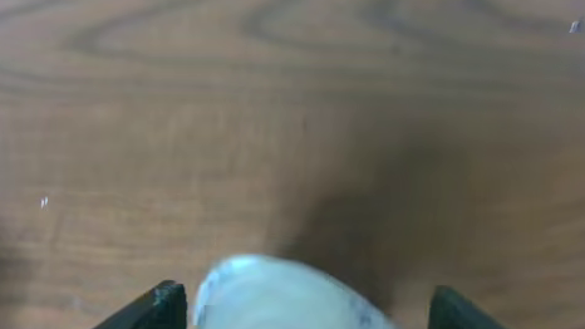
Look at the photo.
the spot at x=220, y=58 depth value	0.30 meters
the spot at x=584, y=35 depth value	0.28 meters
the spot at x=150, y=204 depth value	0.27 meters
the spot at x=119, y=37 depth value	0.32 meters
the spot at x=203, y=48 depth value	0.31 meters
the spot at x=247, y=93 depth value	0.29 meters
